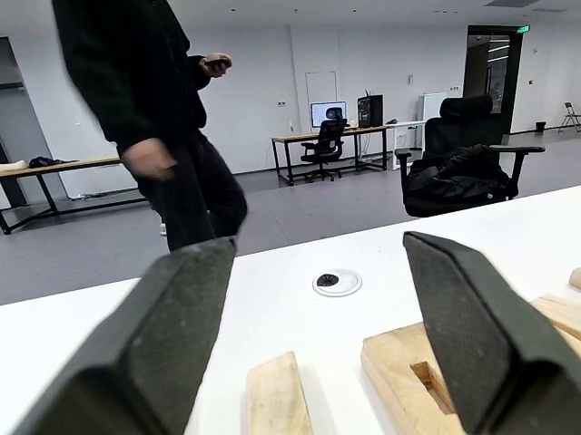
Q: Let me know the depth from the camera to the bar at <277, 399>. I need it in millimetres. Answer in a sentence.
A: In this image, the depth of the bar at <277, 399> is roughly 197 mm.
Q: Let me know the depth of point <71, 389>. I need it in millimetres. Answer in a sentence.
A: In this image, the depth of point <71, 389> is roughly 43 mm.
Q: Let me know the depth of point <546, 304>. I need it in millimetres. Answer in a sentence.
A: In this image, the depth of point <546, 304> is roughly 248 mm.
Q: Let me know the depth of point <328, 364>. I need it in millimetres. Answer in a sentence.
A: In this image, the depth of point <328, 364> is roughly 231 mm.
